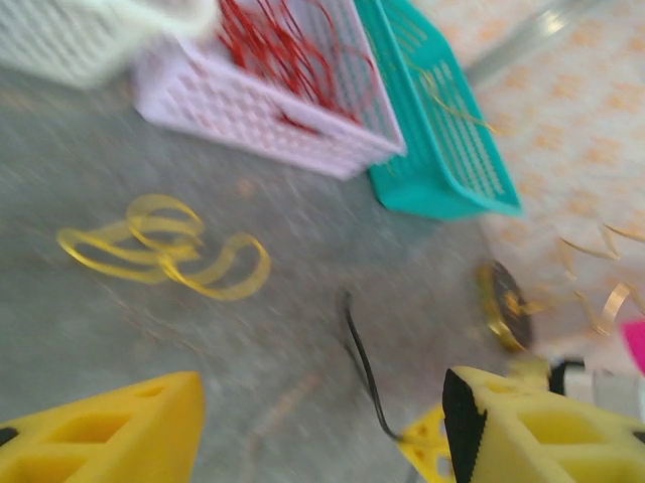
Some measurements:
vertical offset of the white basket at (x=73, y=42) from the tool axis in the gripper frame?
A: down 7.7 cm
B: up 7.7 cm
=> B
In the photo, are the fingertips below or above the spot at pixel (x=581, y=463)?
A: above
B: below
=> A
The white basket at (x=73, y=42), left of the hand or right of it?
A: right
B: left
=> B
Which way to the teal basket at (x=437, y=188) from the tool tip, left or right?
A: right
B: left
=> A
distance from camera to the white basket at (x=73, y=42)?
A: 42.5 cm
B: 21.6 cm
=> B
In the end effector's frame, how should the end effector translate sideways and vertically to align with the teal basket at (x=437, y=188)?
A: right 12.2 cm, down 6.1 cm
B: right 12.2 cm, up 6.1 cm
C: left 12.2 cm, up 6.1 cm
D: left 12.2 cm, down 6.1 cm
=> A
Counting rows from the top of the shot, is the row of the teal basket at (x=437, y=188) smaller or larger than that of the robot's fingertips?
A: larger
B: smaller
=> B
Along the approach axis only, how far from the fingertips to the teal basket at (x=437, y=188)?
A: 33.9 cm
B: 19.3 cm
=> A
